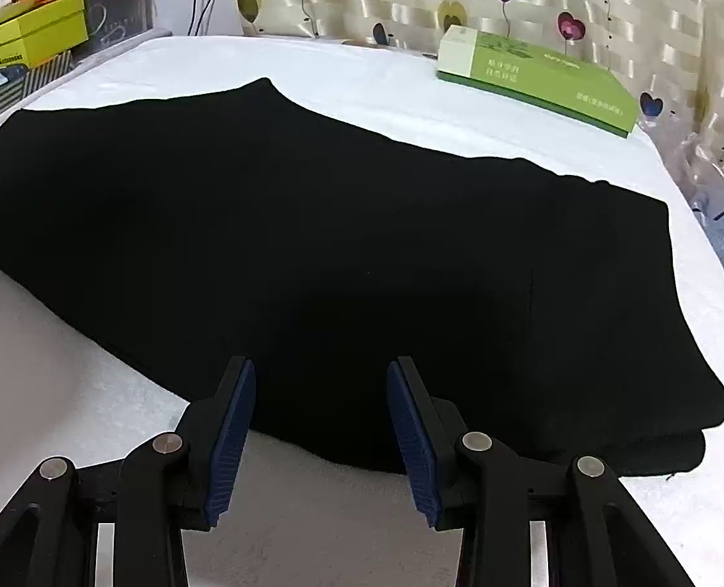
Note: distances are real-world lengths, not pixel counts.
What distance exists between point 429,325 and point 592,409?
7.5cm

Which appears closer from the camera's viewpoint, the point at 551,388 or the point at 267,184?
the point at 551,388

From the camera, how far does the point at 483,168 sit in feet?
0.75

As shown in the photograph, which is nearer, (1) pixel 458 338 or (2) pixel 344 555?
(2) pixel 344 555

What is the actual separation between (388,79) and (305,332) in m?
0.32

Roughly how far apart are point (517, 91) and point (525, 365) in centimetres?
34.5

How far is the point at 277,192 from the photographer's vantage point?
0.658ft

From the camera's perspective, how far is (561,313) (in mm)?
159

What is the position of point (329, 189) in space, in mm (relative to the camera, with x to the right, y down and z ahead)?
(-17, -55, 204)

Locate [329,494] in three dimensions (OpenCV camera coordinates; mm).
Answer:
(-9, 68, 120)

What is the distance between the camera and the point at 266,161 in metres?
0.22

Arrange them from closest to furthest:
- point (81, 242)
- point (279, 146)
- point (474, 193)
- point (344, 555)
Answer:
1. point (344, 555)
2. point (81, 242)
3. point (474, 193)
4. point (279, 146)

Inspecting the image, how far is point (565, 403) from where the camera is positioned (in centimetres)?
13.3

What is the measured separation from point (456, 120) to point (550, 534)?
1.044 feet

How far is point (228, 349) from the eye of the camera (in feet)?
0.45

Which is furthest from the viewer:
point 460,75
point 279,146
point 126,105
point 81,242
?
point 460,75

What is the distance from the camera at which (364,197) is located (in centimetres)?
20.2

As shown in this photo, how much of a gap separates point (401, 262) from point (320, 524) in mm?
111

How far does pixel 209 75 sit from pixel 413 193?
0.30 m

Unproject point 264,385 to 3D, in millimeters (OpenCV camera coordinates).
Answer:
(-33, 32, 132)

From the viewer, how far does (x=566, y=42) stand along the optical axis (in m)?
0.45

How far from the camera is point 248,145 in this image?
0.762ft
